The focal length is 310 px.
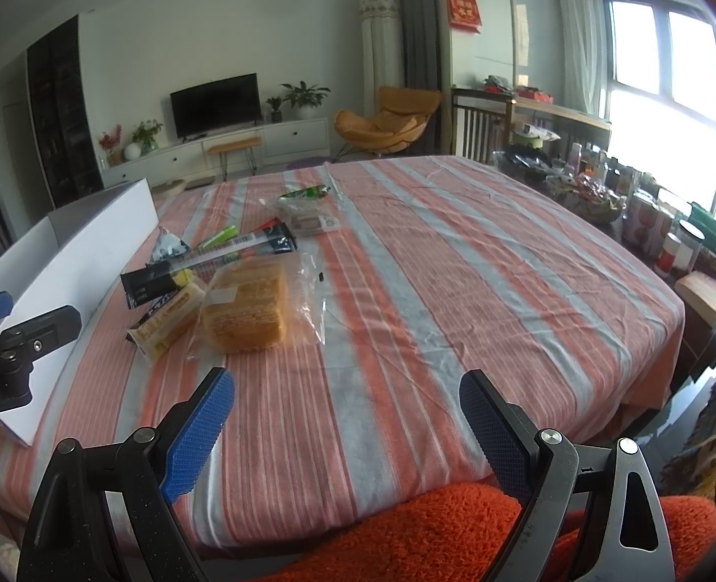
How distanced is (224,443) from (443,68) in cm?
280.8

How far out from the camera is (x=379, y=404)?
8.47 inches

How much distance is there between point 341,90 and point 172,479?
10.619ft

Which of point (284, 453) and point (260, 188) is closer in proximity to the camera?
point (284, 453)

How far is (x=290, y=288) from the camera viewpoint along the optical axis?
261 mm

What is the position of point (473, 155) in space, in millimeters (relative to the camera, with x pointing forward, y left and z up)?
(2126, -911, 1050)

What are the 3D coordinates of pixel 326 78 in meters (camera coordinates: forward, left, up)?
(2.480, 0.288, 2.077)

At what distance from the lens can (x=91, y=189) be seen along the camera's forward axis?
2180mm

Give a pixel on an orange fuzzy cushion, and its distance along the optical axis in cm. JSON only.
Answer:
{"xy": [423, 545], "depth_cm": 11.7}

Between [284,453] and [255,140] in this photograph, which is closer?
[284,453]

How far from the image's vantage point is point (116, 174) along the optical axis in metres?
2.201

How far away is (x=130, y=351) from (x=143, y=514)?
287 millimetres

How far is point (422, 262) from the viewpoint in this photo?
36.1 cm

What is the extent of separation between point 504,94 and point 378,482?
2227 mm

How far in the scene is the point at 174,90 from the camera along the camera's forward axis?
210.8cm

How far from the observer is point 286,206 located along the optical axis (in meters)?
0.440

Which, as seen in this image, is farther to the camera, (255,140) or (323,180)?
(255,140)

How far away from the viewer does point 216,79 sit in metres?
2.190
